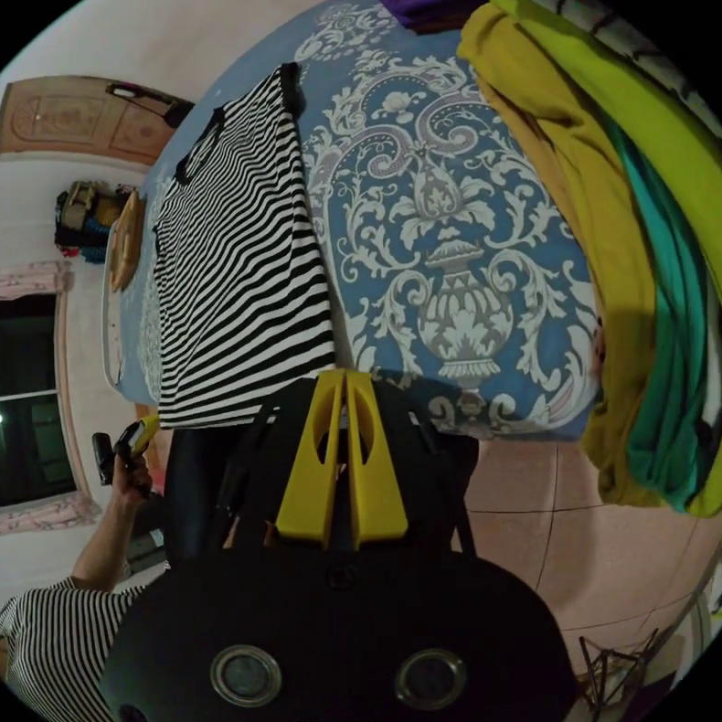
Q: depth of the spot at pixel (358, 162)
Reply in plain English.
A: Estimated at 0.237 meters.
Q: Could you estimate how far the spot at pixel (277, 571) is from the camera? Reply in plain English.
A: Maybe 0.041 meters.
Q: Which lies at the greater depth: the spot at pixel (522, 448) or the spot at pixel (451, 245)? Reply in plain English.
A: The spot at pixel (522, 448) is farther.
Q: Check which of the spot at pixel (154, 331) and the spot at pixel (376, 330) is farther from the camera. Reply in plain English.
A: My answer is the spot at pixel (154, 331).
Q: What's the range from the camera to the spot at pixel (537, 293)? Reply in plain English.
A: It's 0.162 meters away.
